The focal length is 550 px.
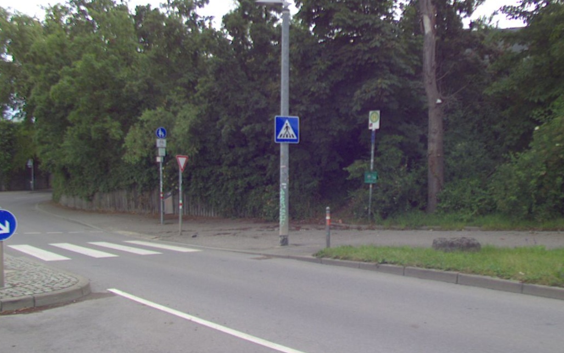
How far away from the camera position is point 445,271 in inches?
333

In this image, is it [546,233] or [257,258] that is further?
[546,233]

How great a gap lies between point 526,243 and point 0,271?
34.1ft

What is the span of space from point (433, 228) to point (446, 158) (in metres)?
2.93

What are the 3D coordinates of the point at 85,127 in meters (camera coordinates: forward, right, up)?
(24.91, -8.75, 2.11)

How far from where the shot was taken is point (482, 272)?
26.4 ft

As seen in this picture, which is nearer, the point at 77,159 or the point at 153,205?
the point at 153,205

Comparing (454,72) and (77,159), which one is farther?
(77,159)

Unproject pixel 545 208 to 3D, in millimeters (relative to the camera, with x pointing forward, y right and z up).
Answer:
(14280, 6998, -811)

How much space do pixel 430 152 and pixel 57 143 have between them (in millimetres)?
21870

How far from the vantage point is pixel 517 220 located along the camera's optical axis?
14334 mm

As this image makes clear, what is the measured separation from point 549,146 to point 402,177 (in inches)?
165

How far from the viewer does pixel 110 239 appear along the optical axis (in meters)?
18.5

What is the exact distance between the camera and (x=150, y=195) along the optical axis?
2507 centimetres

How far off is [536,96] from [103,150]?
20.2 metres

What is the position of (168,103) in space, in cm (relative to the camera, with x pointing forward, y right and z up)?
(2407, -489, 306)

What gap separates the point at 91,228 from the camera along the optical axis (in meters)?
22.3

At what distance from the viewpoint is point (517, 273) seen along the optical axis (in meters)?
7.89

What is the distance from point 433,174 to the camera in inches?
637

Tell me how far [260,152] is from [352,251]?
1069 cm

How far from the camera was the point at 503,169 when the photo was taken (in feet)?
48.5

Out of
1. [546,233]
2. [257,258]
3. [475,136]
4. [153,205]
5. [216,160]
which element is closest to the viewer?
[257,258]

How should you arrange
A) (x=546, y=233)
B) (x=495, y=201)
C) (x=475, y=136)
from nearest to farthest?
1. (x=546, y=233)
2. (x=495, y=201)
3. (x=475, y=136)
